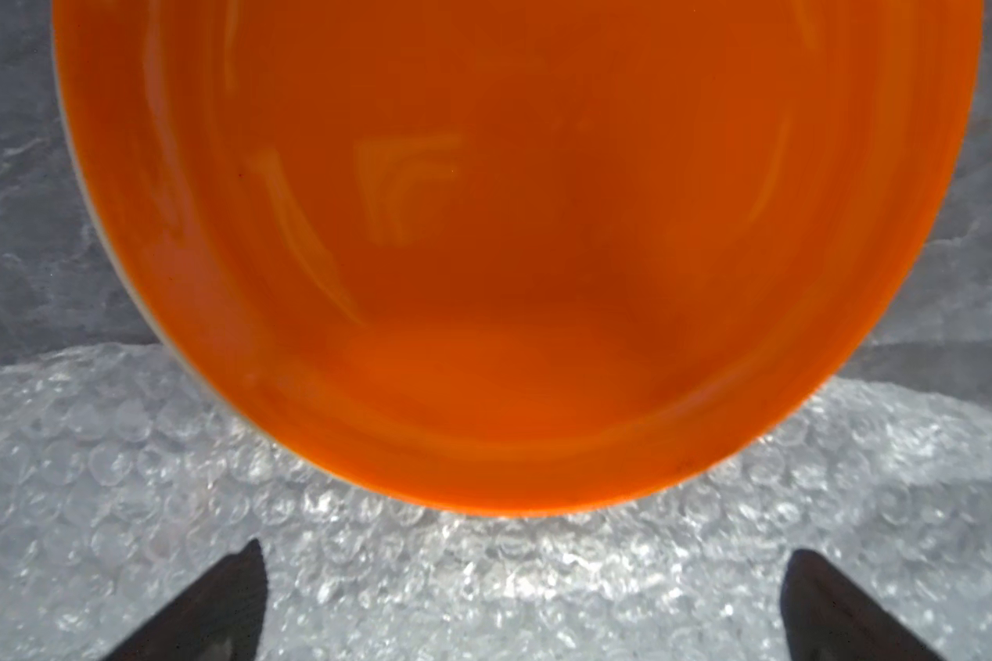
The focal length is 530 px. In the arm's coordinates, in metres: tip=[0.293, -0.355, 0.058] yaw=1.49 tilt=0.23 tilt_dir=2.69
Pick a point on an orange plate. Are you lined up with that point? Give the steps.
Orange plate: at (522, 148)
Going straight down, the gripper lands at: (495, 524)
Gap right in the image ≈ 0.006 m
Gap up in the image ≈ 0.072 m
Image right, in the arm's axes = (cos(yaw), sin(yaw)) = (cos(1.49), sin(1.49)) = (0.081, 0.997)
Image up, in the arm's axes = (-sin(yaw), cos(yaw)) = (-0.997, 0.081)
Move = gap right · image right + gap up · image up = 0.006 · (0.081, 0.997) + 0.072 · (-0.997, 0.081) = (-0.071, 0.012) m
New position = tip + move = (0.293, -0.355) + (-0.071, 0.012) = (0.222, -0.343) m
Distance to move = √((-0.071)² + 0.012²) = 0.072 m
Lined up (within 0.02 m)? 0.072 ≥ 0.02, so no
